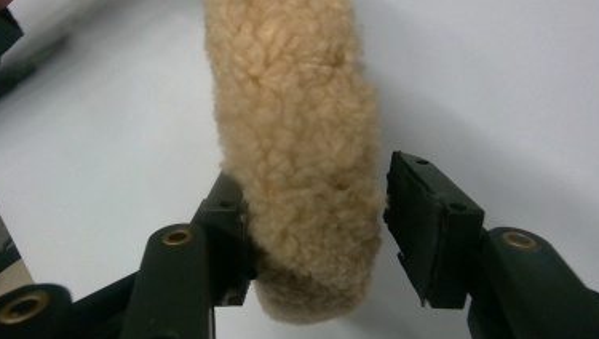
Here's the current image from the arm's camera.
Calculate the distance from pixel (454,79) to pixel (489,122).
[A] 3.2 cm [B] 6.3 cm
A
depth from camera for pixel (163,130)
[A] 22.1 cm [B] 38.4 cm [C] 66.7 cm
A
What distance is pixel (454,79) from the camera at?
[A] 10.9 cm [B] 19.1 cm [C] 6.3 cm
B
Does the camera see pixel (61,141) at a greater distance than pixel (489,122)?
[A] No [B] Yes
B
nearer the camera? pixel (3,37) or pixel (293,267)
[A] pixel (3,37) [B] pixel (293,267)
B
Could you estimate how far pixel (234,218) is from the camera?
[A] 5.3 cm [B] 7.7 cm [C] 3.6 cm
B
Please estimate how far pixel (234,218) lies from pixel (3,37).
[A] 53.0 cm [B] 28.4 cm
B
